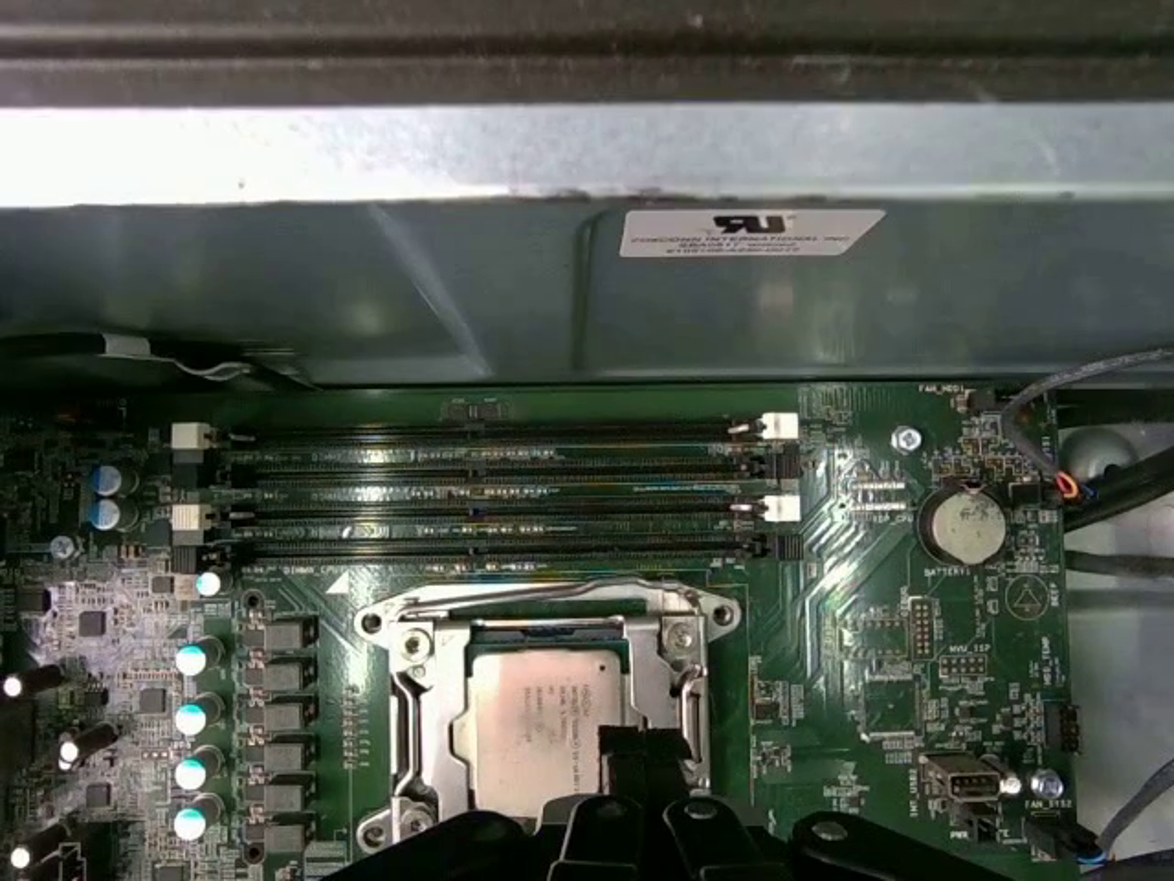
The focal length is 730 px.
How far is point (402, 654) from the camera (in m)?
0.187
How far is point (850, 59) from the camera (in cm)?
5.0
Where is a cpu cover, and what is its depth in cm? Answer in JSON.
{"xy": [419, 705], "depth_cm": 18.8}
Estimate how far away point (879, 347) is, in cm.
16.1
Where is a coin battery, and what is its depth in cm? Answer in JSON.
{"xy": [963, 525], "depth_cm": 19.3}
